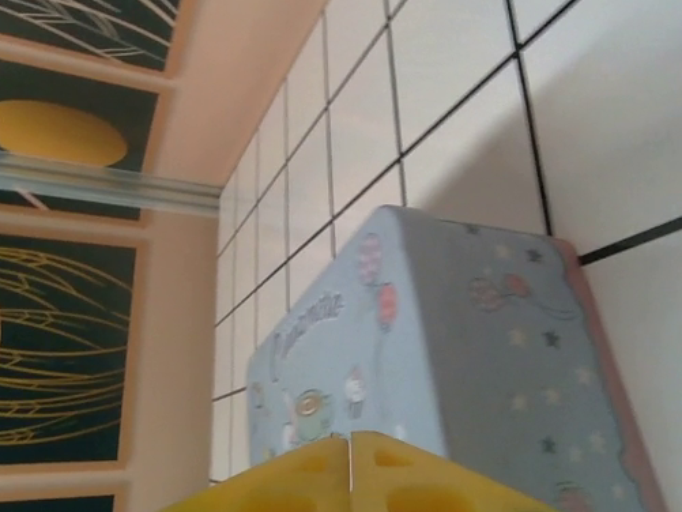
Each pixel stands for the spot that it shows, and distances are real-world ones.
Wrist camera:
The spot at [508, 67] from the spot at [568, 210], distance? No need to be exact. Say it as you would aloud.
Answer:
Eight centimetres.
Report the depth value at the spot at [125, 454]. No need to be exact. Say it as you would aloud.
Answer:
Seventy-two centimetres.
Tell me how far into the scene the spot at [568, 210] sits, measured from the camera. No need to be exact. Say it as you would aloud.
Answer:
Twenty centimetres.
